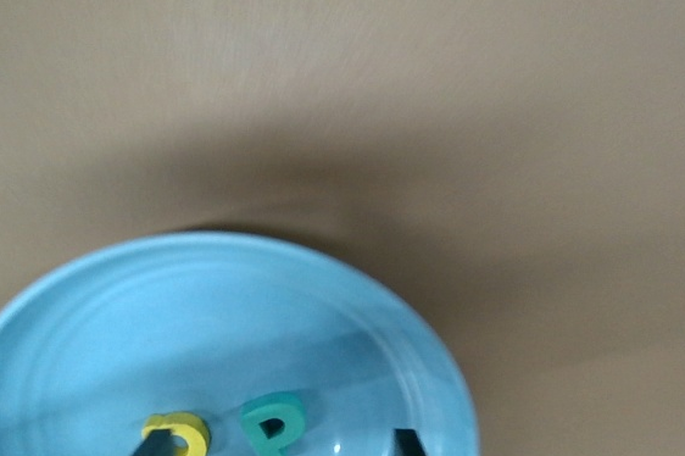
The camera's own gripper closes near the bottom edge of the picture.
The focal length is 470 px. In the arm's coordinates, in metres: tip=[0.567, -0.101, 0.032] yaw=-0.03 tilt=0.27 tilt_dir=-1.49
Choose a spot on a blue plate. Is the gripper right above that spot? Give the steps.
Blue plate: pixel (200, 323)
Going straight down, the gripper lands at: (285, 401)
Offset right in the image ≈ -0.031 m
Offset up in the image ≈ 0.034 m
Image right, in the arm's axes = (cos(yaw), sin(yaw)) = (cos(-0.03), sin(-0.03)) = (1.000, -0.030)
Image up, in the arm's axes = (-sin(yaw), cos(yaw)) = (0.030, 1.000)
Move = offset right × image right + offset up × image up = -0.031 × (1.000, -0.030) + 0.034 × (0.030, 1.000) = (-0.030, 0.035) m
New position = tip + move = (0.567, -0.101) + (-0.030, 0.035) = (0.537, -0.066) m
Length of the move = √((-0.030)² + 0.035²) = 0.046 m
Lined up (within 0.02 m)? 0.046 ≥ 0.02, so no
